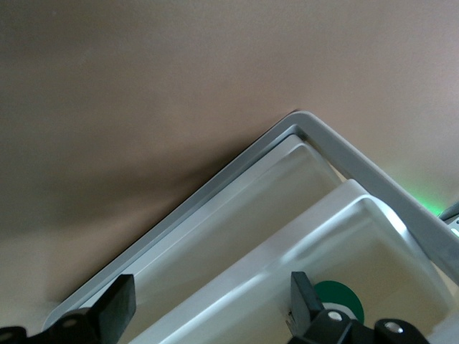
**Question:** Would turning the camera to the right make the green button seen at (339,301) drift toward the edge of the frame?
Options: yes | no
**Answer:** no

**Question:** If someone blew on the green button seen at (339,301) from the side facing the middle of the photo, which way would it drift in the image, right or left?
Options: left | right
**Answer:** right

